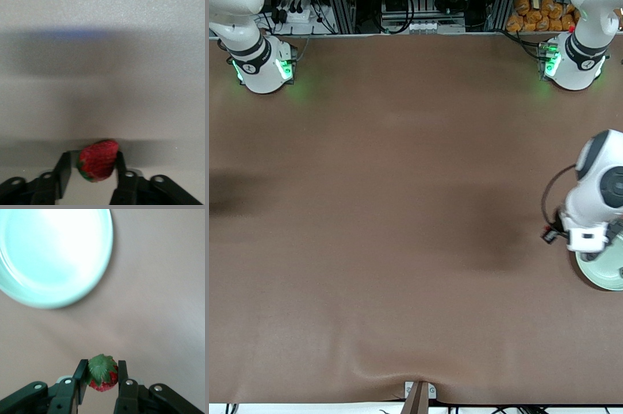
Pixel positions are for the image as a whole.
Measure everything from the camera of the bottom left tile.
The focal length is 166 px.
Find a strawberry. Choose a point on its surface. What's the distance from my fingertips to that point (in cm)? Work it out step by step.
Where the fingertips would meet: pixel (102, 375), depth ≈ 16.4 cm
Strawberry: pixel (101, 372), depth ≈ 13.6 cm
Forward = object depth - fingertip depth = 13.6 - 16.4 = -2.8 cm
Right of the fingertips ≈ 0.1 cm
Down from the fingertips ≈ -1.3 cm
Straight-line distance = sqrt(forward^2 + right^2 + down^2) = sqrt((-2.8)^2 + 0.1^2 + (-1.3)^2) = 3.1 cm
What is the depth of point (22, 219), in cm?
24.1
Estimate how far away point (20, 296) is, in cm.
24.7
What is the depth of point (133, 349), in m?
0.266
